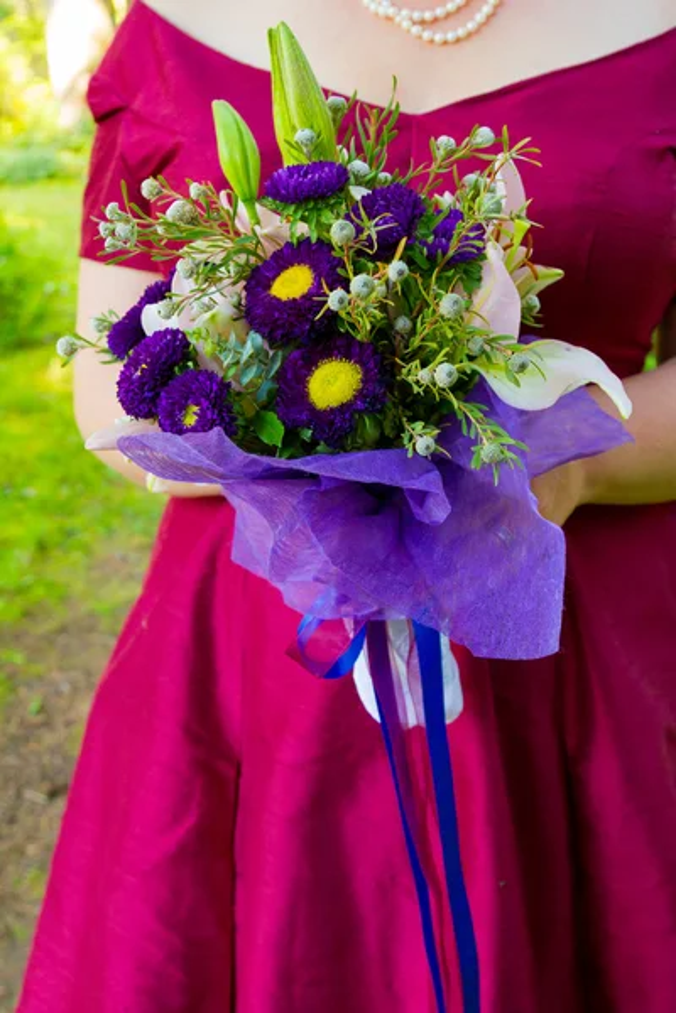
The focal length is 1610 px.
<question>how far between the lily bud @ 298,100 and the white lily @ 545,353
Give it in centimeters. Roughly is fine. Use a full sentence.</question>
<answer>The distance of the lily bud @ 298,100 from the white lily @ 545,353 is about 22 cm.</answer>
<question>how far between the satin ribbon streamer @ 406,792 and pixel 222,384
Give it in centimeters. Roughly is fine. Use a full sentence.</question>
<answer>The distance of the satin ribbon streamer @ 406,792 from pixel 222,384 is about 37 cm.</answer>
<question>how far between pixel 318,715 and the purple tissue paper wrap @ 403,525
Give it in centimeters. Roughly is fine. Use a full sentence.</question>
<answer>The distance of pixel 318,715 from the purple tissue paper wrap @ 403,525 is about 26 cm.</answer>
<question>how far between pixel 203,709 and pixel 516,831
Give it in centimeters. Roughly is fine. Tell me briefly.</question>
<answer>The distance of pixel 203,709 from pixel 516,831 is about 27 cm.</answer>
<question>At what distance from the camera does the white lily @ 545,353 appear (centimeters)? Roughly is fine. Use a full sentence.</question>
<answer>From the lens, the white lily @ 545,353 is about 100 cm away.</answer>
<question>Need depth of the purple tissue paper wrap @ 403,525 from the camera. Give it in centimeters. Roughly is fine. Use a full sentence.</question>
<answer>Relative to the camera, the purple tissue paper wrap @ 403,525 sits at a depth of 104 cm.</answer>
